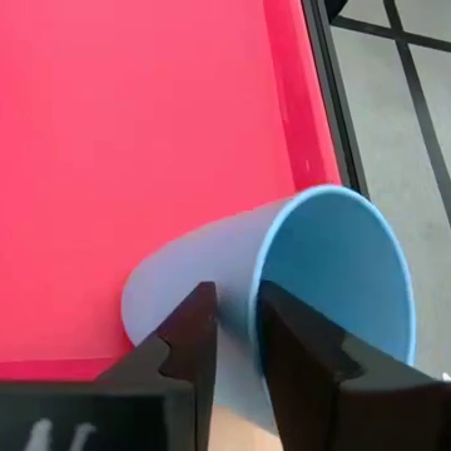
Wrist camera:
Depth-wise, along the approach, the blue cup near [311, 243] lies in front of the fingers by 4.2 cm.
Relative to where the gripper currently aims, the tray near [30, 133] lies 10.1 cm to the left and 2.6 cm up.
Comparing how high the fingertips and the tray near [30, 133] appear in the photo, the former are lower.
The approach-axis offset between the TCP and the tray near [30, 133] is 13.3 cm.
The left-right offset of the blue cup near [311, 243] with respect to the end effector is 3.3 cm to the right.
